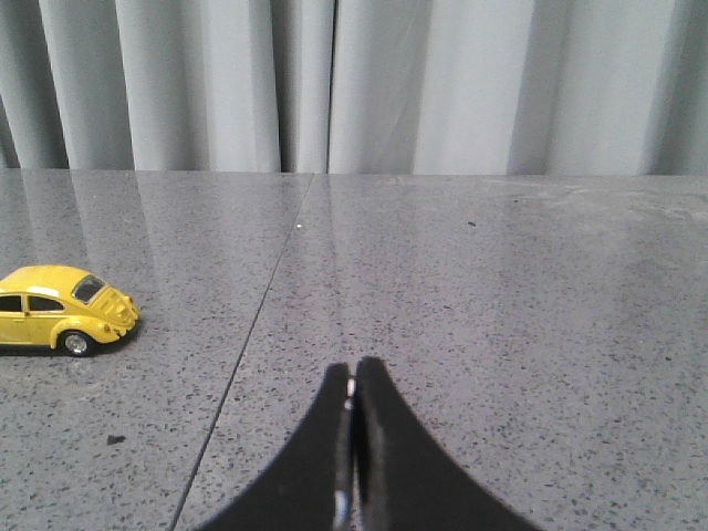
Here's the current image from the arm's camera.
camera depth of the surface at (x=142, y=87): 66.1 cm
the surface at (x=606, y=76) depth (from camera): 65.3 cm
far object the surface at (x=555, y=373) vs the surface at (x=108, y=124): the surface at (x=108, y=124)
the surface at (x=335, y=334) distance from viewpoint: 32.8 cm
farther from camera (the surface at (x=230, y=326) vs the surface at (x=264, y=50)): the surface at (x=264, y=50)
